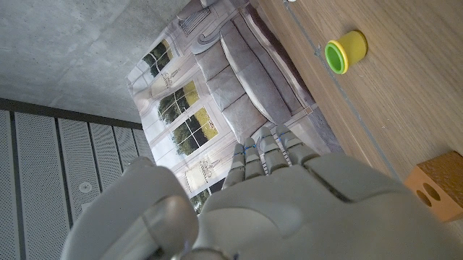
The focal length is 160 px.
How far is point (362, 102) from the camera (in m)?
0.339
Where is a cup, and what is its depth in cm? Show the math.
Pixel: (344, 54)
Edge pixels: (340, 38), (353, 64)
Apparent span = √((353 - 340)² + (64 - 38)²) = 29 px
Physical span ≈ 4.4 cm
Distance = focal length × physical span / apparent span = 160 × 4.4 / 29 = 24.3 cm
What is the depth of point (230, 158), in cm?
75.4
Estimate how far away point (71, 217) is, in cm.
103.6
